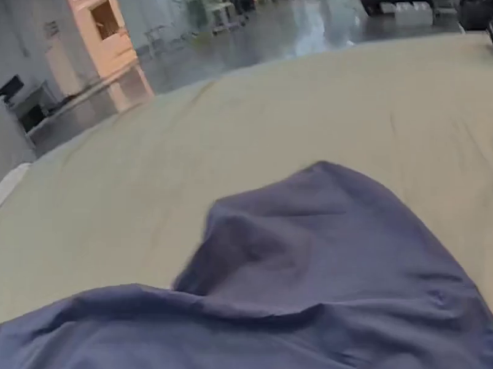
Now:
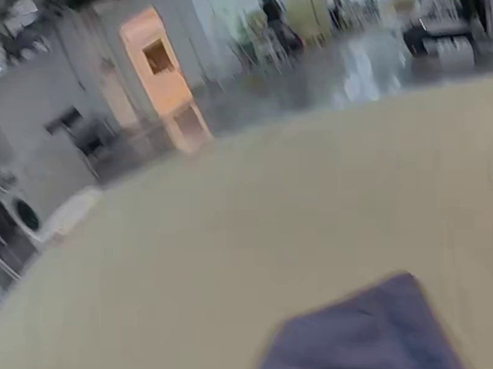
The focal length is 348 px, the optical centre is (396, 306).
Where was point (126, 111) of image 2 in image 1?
[68, 77]
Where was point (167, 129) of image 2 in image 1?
[109, 92]
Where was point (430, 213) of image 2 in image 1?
[388, 183]
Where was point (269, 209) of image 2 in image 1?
[197, 177]
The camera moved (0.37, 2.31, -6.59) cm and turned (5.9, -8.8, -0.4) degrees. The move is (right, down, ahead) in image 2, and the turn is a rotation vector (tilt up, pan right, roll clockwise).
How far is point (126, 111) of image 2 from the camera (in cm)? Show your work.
Same point in image 1: (68, 77)
Lens distortion: too large to triangulate
Depth by eye: about 476.8 cm
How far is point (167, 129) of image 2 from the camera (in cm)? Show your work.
Same point in image 1: (109, 92)
Lens distortion: too large to triangulate
Depth by eye: about 390.5 cm
